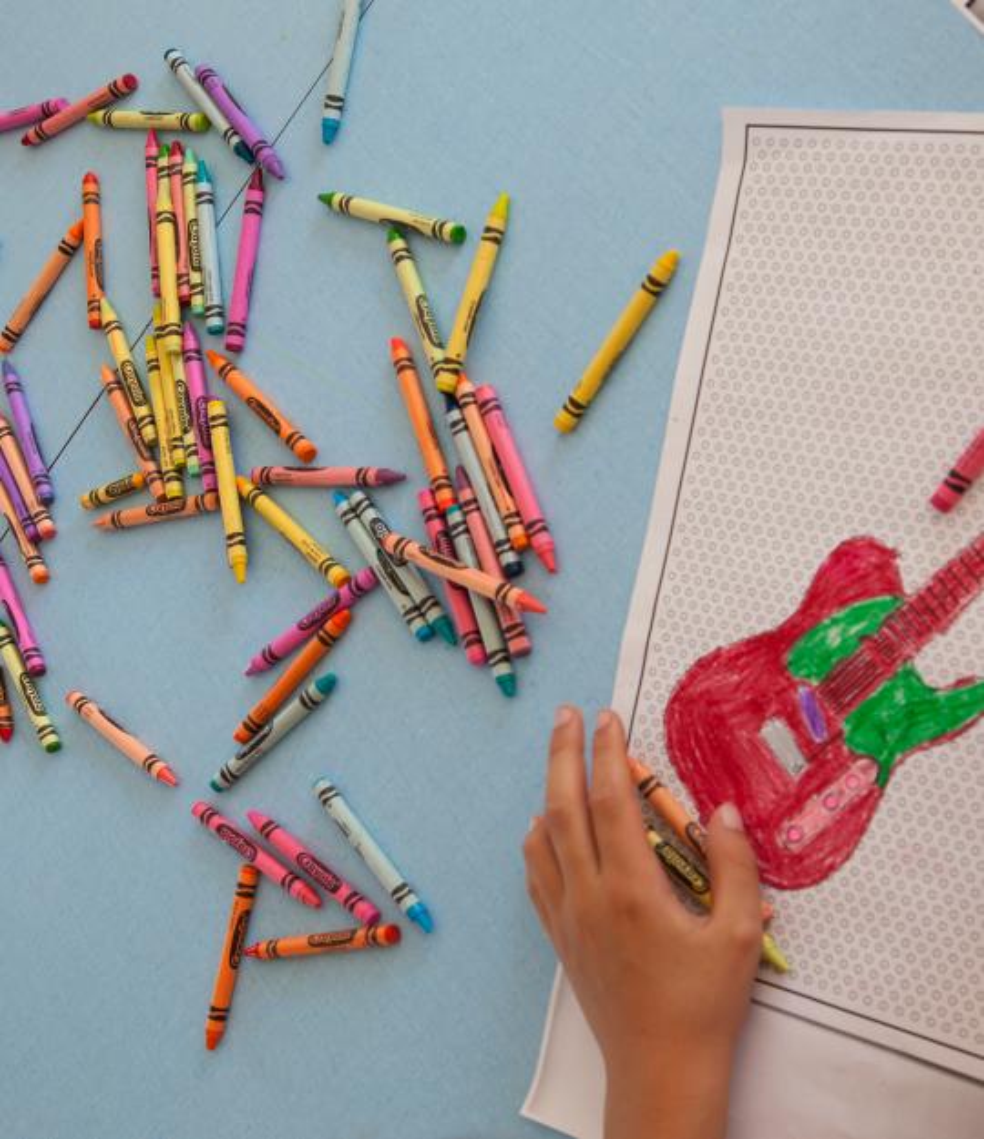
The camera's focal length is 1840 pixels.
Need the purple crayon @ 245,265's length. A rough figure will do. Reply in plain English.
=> I'd put the purple crayon @ 245,265 at 9 centimeters.
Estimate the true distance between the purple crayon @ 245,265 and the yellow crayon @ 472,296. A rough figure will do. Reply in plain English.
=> approx 13 centimeters
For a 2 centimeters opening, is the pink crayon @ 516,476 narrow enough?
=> Yes.
